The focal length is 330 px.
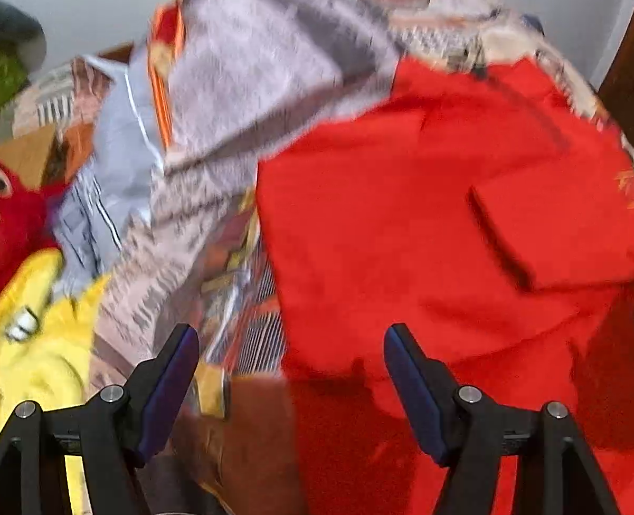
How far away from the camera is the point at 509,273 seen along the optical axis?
202 millimetres

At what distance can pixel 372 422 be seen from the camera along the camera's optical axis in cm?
17.5

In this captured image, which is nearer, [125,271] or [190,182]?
[125,271]

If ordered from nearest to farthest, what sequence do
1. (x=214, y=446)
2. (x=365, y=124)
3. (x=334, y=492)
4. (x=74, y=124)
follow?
1. (x=334, y=492)
2. (x=214, y=446)
3. (x=365, y=124)
4. (x=74, y=124)

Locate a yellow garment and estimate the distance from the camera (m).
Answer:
(32, 350), 0.169 m

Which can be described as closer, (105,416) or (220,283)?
(105,416)

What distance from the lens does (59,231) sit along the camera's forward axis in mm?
271

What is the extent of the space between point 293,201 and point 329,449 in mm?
180

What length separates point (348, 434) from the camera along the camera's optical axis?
172mm

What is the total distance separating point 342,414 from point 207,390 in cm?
9.8

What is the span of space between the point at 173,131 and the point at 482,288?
0.293 meters

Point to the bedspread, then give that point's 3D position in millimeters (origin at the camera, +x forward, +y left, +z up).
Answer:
(270,54), at (271, 42, 199)

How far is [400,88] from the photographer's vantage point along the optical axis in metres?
0.293

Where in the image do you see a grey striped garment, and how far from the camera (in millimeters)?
(106,181), 254 millimeters

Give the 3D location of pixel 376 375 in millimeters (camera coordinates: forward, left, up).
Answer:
(188, -37, -73)

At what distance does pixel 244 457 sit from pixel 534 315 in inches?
8.16

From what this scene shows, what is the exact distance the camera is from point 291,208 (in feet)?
0.818

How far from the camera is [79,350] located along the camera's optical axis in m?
0.175

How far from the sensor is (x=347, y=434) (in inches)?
6.79

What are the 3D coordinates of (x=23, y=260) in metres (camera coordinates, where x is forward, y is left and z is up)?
(0.225, 0.292, -0.006)
